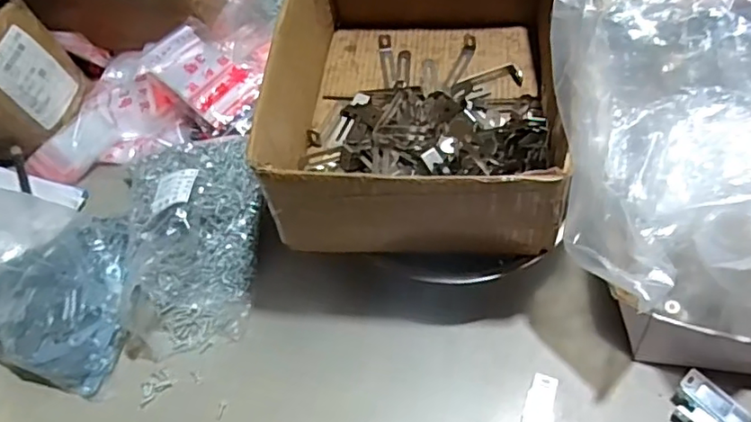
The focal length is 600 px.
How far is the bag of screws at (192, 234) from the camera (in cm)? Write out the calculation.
Edge pixels: (198, 140), (188, 351)
True size: about 21.3 cm
Size in the image = sqrt((198 - 188)^2 + (351 - 140)^2) = 211 px
Depth = focal length * true size / size in the image = 600 * 21.3 / 211 = 60.6 cm
